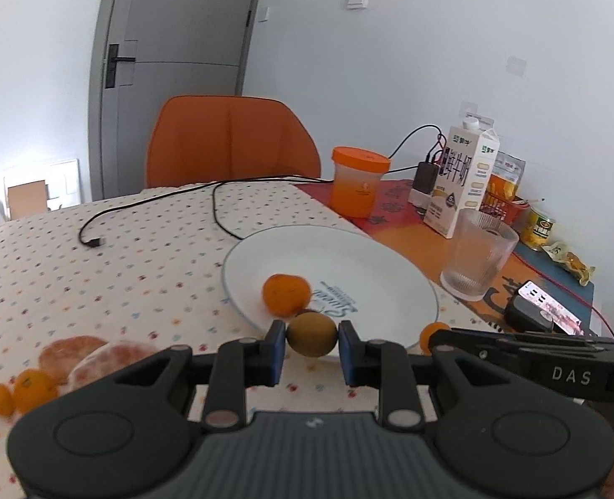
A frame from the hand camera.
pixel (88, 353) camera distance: 18.5 cm
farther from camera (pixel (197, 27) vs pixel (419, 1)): Pixel (197, 27)
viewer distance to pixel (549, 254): 54.8 cm
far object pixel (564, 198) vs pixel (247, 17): Pixel (247, 17)
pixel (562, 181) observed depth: 56.8 cm
